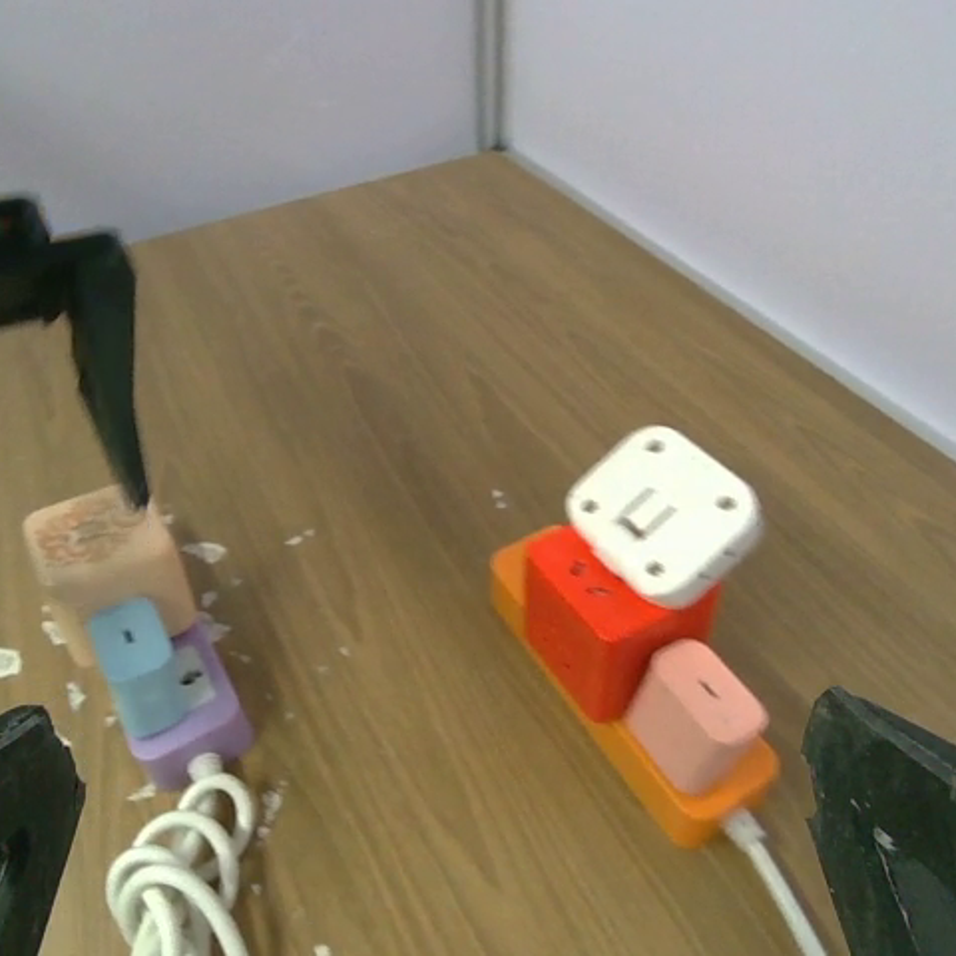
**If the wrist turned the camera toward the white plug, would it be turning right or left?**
right

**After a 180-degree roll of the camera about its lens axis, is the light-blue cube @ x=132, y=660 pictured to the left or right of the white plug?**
right

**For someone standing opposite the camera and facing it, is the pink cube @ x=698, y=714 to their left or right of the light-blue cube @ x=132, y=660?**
left

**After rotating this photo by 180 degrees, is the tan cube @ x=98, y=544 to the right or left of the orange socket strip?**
right

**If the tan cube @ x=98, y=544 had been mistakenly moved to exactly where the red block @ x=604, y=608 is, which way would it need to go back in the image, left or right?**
left

